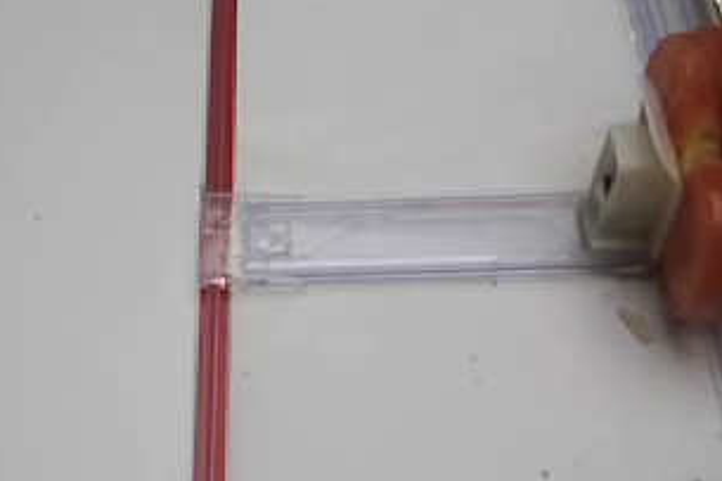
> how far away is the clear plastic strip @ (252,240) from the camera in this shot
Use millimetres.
410 millimetres.
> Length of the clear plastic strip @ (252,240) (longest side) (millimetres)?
130 millimetres.
